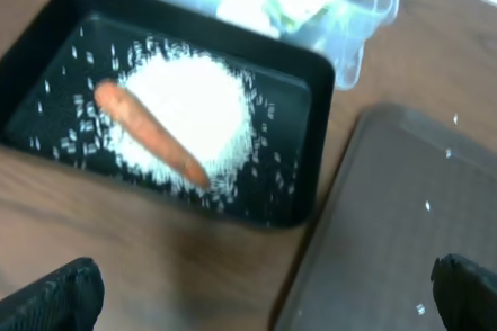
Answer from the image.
Question: What is the current distance between the fingertips and the orange carrot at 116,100? [m] Roughly is fine. Digits only.
Answer: 0.26

Question: Is the black tray at 96,16 positioned less than 0.7 m from the arm's fingertips? Write 1 for yes and 0 for no.
Answer: 1

